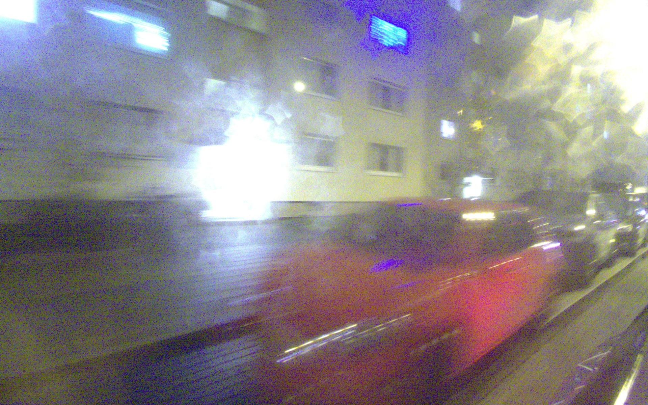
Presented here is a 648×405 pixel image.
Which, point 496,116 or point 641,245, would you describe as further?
point 496,116

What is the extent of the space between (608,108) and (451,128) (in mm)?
46056

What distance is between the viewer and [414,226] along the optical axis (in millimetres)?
4019

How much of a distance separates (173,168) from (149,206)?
174 cm

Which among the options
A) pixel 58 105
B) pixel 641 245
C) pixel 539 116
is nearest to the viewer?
pixel 58 105

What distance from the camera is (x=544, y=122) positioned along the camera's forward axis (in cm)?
3171

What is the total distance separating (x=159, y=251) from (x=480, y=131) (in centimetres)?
2471

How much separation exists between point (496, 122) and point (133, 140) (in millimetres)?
25504

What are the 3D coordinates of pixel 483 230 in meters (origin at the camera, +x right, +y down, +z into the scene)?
(1.57, 0.29, 3.22)

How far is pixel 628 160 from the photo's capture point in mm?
60252

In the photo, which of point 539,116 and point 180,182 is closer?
point 180,182

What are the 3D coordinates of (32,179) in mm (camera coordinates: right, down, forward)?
(-6861, -435, 8016)

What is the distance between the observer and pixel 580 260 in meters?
5.50

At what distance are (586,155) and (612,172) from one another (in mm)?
22049

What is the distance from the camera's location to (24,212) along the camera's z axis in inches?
238

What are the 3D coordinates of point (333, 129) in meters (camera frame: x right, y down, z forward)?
(0.57, -2.66, 13.37)

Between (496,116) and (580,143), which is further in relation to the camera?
(580,143)

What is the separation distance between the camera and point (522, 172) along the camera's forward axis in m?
29.2

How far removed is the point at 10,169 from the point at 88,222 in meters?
3.51

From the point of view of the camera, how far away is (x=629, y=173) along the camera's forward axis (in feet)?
198

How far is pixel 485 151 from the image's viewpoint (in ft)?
82.7

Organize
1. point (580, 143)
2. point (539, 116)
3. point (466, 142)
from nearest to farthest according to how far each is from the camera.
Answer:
point (466, 142), point (539, 116), point (580, 143)

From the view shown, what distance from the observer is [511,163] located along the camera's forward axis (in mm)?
27732
